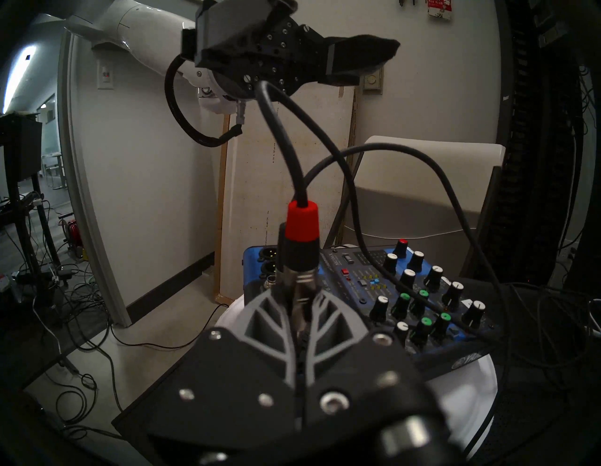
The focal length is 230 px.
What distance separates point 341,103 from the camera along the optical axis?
899mm

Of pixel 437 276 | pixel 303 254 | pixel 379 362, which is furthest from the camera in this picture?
pixel 437 276

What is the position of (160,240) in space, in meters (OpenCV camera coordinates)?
(-0.716, 0.069, 1.139)

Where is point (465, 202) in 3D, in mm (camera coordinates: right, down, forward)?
(481, -69, 604)

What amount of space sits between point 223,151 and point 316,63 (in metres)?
1.012

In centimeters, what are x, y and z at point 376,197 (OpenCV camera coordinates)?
(38.2, -14.0, 108.1)

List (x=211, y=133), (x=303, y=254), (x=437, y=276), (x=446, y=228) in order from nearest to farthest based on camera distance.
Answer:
(x=303, y=254) < (x=437, y=276) < (x=446, y=228) < (x=211, y=133)

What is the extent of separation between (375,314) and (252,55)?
0.223 meters

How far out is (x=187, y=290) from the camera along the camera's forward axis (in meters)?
1.297

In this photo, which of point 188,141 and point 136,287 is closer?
point 136,287

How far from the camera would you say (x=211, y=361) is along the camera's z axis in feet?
0.210

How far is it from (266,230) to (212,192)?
564 mm

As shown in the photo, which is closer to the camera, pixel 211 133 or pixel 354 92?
pixel 354 92

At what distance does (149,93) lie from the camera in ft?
2.986

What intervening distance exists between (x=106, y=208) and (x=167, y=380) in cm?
100.0

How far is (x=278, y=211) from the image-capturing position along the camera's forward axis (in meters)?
1.058

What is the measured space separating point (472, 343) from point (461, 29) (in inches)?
46.01

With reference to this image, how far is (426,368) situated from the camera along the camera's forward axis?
12.8 cm

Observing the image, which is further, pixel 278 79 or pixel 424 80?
pixel 424 80

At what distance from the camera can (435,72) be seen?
2.655 ft

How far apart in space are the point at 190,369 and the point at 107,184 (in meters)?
1.101

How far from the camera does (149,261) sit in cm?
109.7

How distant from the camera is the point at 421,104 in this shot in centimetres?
87.7
